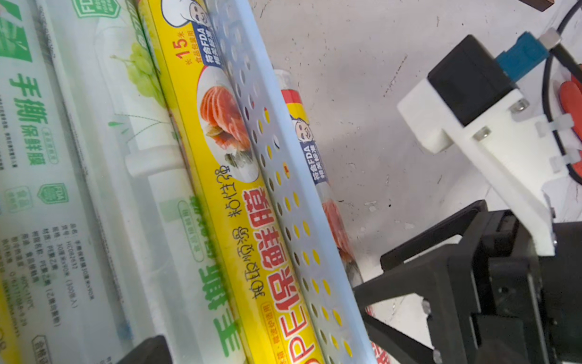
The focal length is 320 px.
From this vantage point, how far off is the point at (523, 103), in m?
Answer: 0.128
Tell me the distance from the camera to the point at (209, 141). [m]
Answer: 0.184
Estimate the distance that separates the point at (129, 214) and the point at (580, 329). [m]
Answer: 0.208
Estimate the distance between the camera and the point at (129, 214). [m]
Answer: 0.169
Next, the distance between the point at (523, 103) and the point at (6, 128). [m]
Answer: 0.232
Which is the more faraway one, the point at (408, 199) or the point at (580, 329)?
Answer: point at (408, 199)
